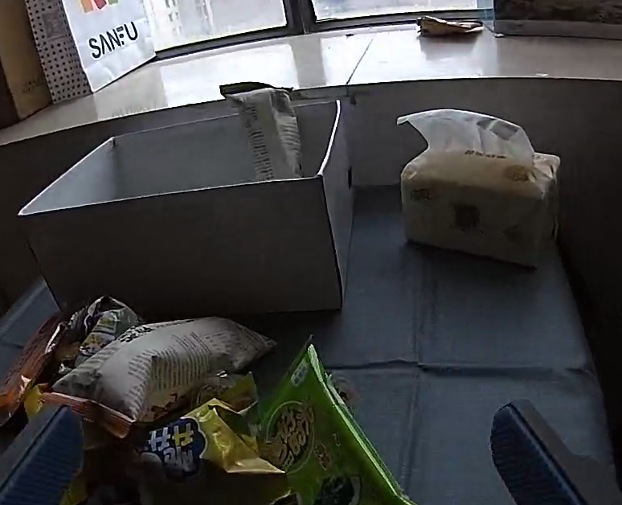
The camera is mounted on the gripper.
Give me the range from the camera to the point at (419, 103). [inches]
21.1
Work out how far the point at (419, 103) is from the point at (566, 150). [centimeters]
18.3
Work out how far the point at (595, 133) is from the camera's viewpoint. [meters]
0.496
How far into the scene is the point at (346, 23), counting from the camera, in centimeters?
102.3
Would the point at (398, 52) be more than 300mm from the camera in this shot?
yep
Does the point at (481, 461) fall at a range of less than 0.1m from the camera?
nope
